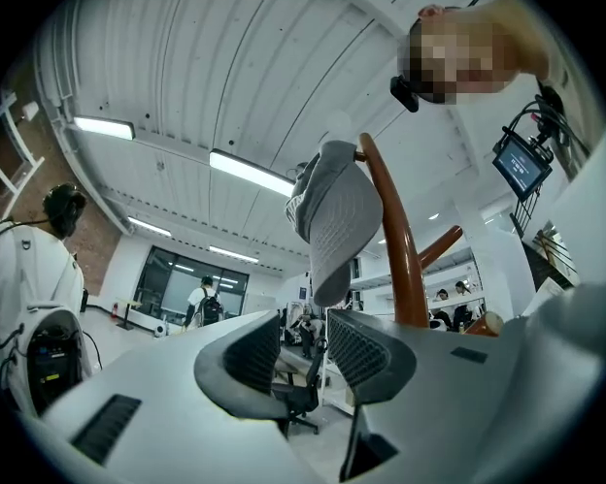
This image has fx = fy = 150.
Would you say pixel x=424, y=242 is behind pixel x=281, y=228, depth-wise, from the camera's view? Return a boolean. True
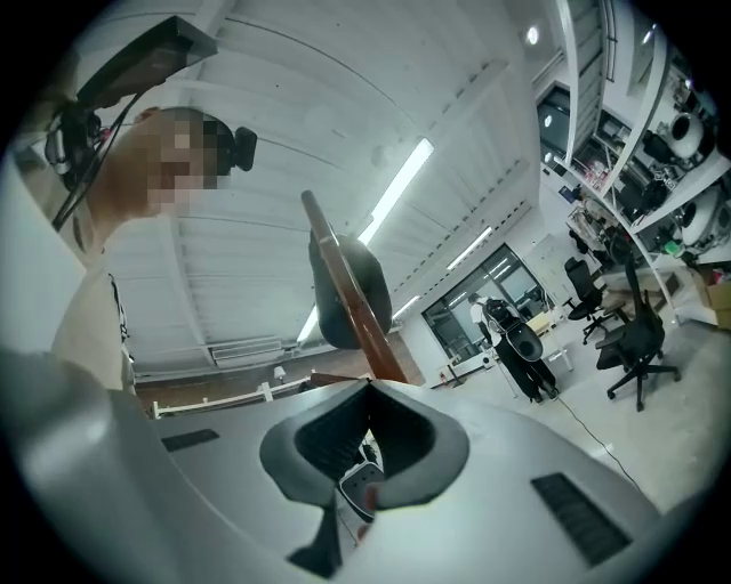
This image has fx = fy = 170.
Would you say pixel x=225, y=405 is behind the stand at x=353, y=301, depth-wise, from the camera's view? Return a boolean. True
